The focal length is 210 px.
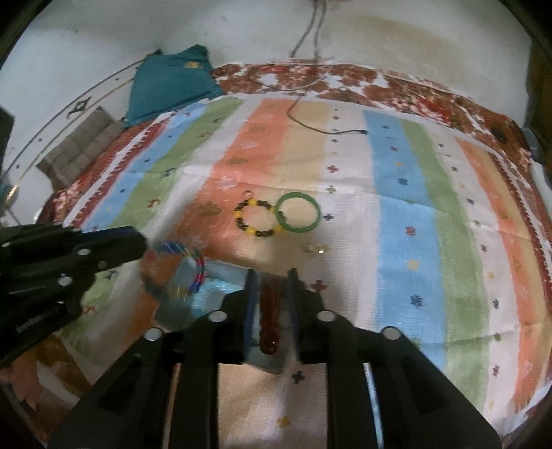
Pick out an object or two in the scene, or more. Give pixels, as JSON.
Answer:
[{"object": "red bead bracelet", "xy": [269, 318]}]

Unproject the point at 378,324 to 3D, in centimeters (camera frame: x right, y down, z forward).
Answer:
(12.4, 11.8, 21.5)

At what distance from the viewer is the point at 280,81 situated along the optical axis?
0.682m

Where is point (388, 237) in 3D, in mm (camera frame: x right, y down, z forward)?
(171, 16, 287)

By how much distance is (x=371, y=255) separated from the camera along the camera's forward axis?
0.273m

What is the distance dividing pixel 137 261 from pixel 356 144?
19.41 inches

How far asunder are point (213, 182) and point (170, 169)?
129 millimetres

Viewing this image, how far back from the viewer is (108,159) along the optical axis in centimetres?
51.0

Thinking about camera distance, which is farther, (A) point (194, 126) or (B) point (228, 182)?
(A) point (194, 126)

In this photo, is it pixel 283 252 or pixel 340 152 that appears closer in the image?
pixel 283 252

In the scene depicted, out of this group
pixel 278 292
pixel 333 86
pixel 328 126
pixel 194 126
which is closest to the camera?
pixel 278 292

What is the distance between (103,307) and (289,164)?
42.3 centimetres

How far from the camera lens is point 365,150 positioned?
416 mm

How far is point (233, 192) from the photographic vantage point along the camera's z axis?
36.5cm

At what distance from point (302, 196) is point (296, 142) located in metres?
0.168

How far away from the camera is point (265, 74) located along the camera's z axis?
28.70 inches

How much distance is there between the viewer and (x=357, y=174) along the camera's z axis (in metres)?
0.369

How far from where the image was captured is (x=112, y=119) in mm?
644
